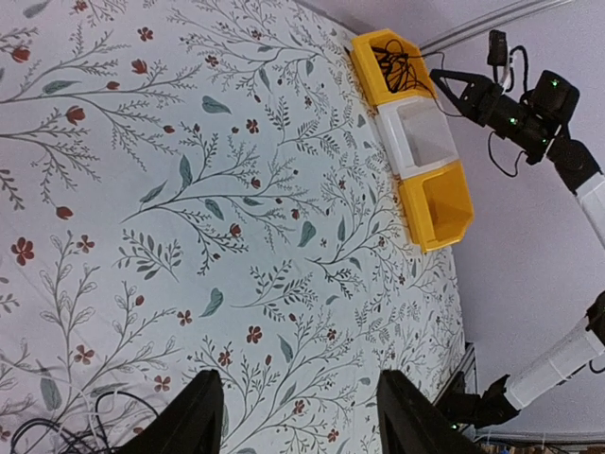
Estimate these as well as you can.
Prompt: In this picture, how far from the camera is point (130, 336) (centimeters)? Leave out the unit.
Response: 19.7

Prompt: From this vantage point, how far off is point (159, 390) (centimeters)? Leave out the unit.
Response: 20.1

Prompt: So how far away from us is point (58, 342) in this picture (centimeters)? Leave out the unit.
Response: 15.9

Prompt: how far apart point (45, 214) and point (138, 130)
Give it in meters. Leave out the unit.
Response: 0.098

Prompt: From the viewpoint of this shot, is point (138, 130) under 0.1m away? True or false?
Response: false

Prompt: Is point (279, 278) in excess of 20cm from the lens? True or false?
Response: true

